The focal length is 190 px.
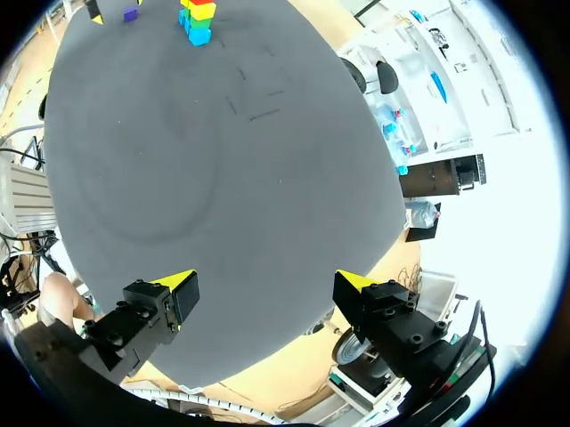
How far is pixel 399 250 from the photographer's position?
1.538 meters

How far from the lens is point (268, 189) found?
0.910ft

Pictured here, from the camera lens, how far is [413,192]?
1381 millimetres

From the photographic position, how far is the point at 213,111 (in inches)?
9.64

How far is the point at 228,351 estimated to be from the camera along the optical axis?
247mm

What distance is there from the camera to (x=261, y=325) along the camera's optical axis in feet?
0.887

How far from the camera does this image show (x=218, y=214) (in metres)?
0.250

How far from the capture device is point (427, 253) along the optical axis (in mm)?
1683

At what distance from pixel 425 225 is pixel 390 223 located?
4.664ft

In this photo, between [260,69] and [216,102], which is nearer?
[216,102]

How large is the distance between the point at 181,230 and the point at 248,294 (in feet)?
0.448

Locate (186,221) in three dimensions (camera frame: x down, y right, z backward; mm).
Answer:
(19, -117, -233)

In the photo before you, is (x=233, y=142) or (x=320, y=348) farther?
(x=320, y=348)

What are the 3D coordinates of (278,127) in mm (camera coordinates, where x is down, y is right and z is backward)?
(-129, 7, -284)

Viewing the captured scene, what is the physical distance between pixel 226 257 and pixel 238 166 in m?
0.129

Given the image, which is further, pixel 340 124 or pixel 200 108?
pixel 340 124

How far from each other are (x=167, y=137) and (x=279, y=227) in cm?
21.1
